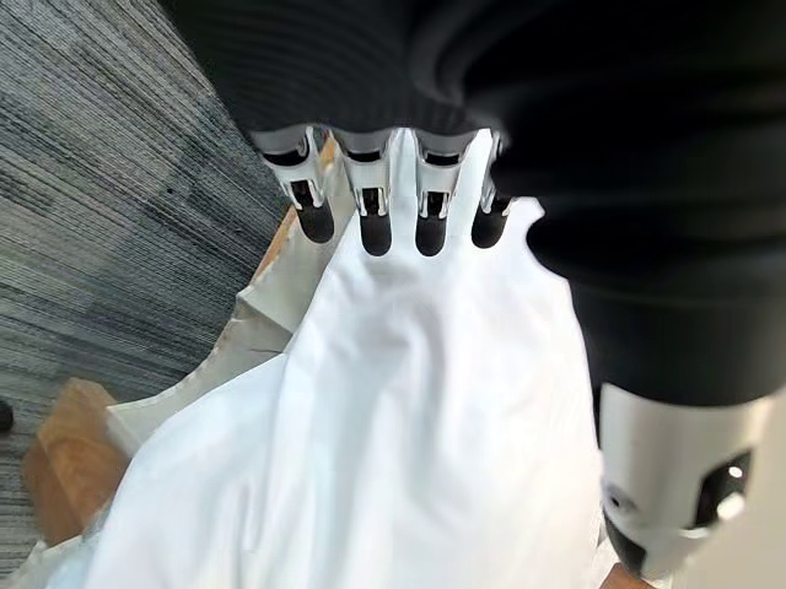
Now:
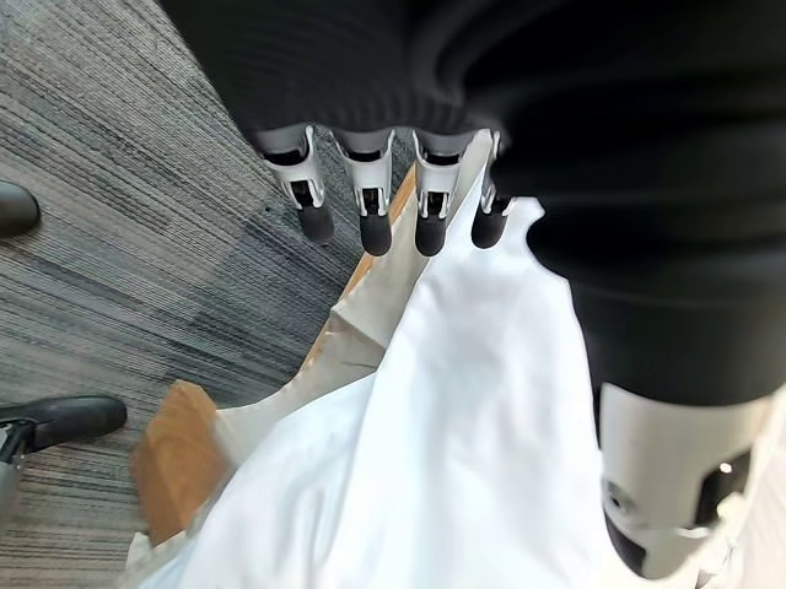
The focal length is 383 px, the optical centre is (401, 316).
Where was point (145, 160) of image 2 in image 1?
[21, 132]
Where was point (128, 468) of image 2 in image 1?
[19, 476]
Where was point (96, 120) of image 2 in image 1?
out of view
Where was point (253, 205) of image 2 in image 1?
[153, 186]
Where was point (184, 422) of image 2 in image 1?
[82, 422]
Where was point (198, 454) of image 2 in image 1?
[99, 455]
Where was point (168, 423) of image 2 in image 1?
[63, 425]
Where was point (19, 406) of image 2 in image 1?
out of view
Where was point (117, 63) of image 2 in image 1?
out of view
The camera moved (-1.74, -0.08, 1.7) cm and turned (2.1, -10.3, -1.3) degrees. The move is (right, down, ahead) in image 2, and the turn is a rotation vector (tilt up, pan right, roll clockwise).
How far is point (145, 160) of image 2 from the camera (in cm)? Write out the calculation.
Match in image 1: (21, 132)
Lens distortion: small
With the camera's turn undone = (21, 132) rotated by (-2.1, 10.3, 1.3) degrees = (146, 166)
Disparity in y = 166 − 160 = 6 px, too small to triangulate
Depth by eye ≈ 49.4 cm
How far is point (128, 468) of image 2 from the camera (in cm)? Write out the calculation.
Match in image 1: (19, 476)
Lens distortion: small
With the camera's turn undone = (19, 476) rotated by (-2.1, 10.3, 1.3) degrees = (129, 462)
Disparity in y = 462 − 468 = -6 px, too small to triangulate
Depth by eye ≈ 60.1 cm
